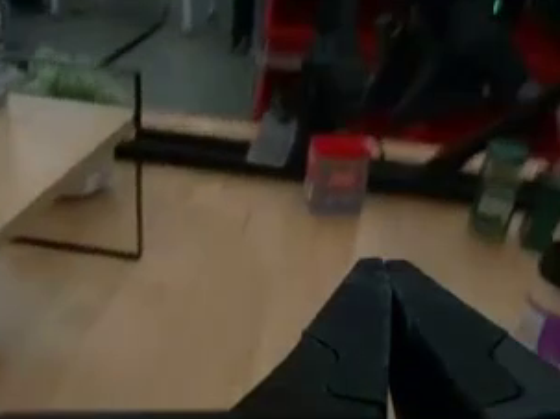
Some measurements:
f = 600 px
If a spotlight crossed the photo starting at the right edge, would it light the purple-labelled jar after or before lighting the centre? before
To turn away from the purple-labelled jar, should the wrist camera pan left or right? left
